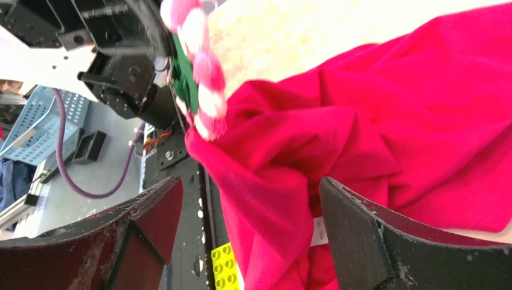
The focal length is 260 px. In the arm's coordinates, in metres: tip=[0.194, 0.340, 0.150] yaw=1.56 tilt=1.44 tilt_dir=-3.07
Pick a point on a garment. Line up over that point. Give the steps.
Garment: pixel (388, 121)
Going straight down, the gripper lands at: (277, 201)
Error right in the picture ≈ 0.082 m
Error up in the picture ≈ 0.093 m
Picture right, in the arm's axes = (cos(yaw), sin(yaw)) = (cos(1.56), sin(1.56)) = (0.011, 1.000)
Picture up, in the arm's axes = (-sin(yaw), cos(yaw)) = (-1.000, 0.011)
Move = error right * picture right + error up * picture up = 0.082 * (0.011, 1.000) + 0.093 * (-1.000, 0.011) = (-0.092, 0.083) m
New position = tip + move = (0.194, 0.340) + (-0.092, 0.083) = (0.102, 0.423) m
Length of the move = sqrt((-0.092)^2 + 0.083^2) = 0.124 m
Already lined up (within 0.02 m)? 0.124 >= 0.02, so no
